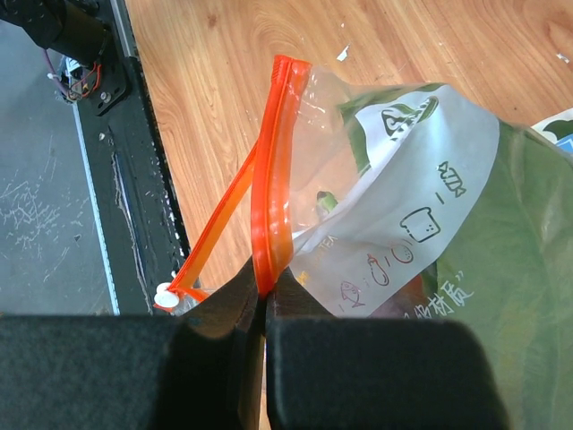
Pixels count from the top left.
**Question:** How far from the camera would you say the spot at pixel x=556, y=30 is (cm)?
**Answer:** 23.6 centimeters

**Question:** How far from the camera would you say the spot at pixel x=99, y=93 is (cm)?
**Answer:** 46.6 centimeters

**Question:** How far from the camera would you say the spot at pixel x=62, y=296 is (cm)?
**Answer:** 47.4 centimeters

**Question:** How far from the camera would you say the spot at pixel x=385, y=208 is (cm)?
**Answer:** 17.9 centimeters

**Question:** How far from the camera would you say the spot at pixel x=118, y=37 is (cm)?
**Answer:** 46.5 centimeters

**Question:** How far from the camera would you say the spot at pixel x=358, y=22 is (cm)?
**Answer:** 30.6 centimeters

